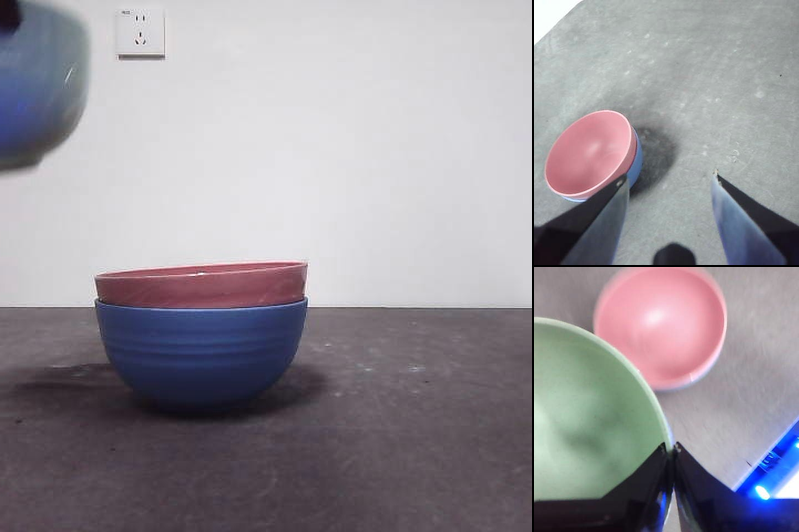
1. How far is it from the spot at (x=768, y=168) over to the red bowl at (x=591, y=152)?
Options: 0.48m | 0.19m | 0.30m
0.30m
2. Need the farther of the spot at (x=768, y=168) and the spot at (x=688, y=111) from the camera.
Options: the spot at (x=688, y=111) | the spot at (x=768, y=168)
the spot at (x=688, y=111)
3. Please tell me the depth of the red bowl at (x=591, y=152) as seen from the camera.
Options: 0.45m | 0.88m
0.45m
